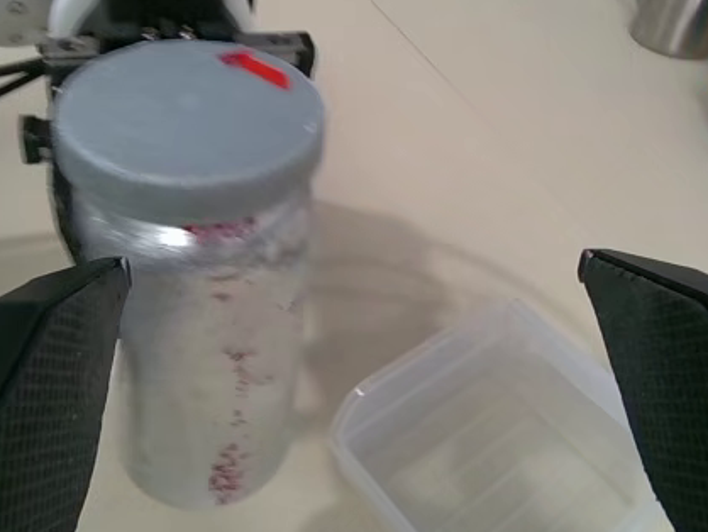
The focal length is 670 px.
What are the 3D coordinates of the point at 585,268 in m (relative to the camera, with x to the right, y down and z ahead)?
(0.036, 0.000, 0.109)

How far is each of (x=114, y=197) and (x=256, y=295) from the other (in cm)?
3.3

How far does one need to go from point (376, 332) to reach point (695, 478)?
0.272m

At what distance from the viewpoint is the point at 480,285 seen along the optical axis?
1.259 feet

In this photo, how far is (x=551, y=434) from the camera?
322 millimetres

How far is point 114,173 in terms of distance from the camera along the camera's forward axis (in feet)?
0.338

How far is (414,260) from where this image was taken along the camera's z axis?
39.2 centimetres

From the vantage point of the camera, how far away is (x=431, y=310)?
1.200ft

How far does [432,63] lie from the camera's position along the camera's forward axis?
0.562 m

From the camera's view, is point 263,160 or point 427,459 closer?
point 263,160

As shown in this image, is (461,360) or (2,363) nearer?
(2,363)

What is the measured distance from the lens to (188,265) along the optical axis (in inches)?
4.50

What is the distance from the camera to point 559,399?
0.336 meters

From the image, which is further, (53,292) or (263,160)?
(263,160)

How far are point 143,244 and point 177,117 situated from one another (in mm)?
23

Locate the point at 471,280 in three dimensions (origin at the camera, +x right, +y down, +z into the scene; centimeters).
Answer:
(6.5, 0.7, 38.6)

